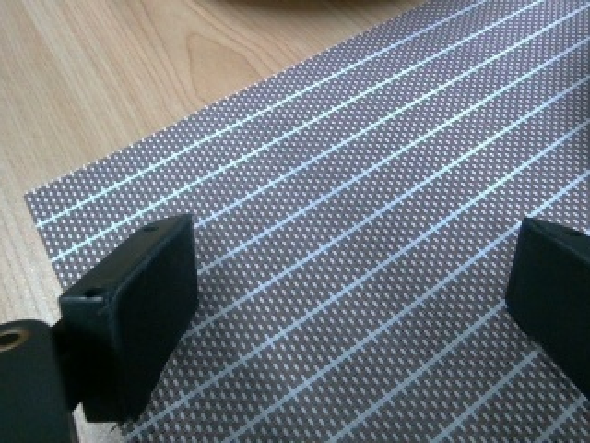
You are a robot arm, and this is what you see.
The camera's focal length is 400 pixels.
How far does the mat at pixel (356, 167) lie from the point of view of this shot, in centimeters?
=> Looks like 12.0 centimeters.
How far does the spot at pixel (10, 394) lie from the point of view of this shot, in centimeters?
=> Looks like 4.9 centimeters.
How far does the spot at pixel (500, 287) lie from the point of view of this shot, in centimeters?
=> Looks like 10.0 centimeters.
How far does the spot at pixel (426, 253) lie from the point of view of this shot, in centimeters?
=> Looks like 10.5 centimeters.
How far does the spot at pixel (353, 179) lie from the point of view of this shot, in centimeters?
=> Looks like 11.8 centimeters.
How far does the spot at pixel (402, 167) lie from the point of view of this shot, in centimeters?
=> Looks like 11.9 centimeters.
